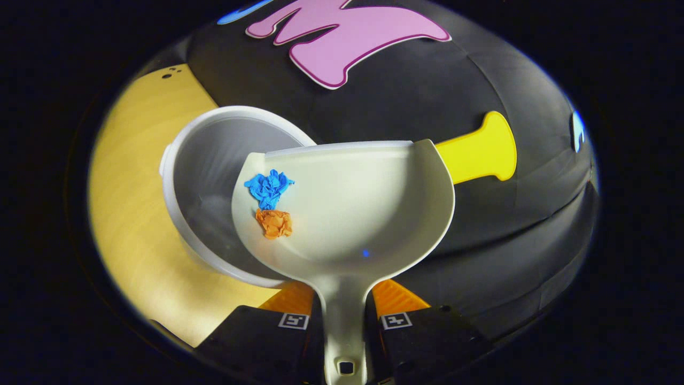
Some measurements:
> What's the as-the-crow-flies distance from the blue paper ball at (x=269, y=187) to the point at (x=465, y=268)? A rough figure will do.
From the blue paper ball at (x=269, y=187) to the point at (x=465, y=268) it is 61 cm.
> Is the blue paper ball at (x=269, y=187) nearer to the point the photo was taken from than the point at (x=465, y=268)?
Yes.
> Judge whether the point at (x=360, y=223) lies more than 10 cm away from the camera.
Yes.
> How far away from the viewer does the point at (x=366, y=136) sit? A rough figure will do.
The point at (x=366, y=136) appears at a camera distance of 29 cm.
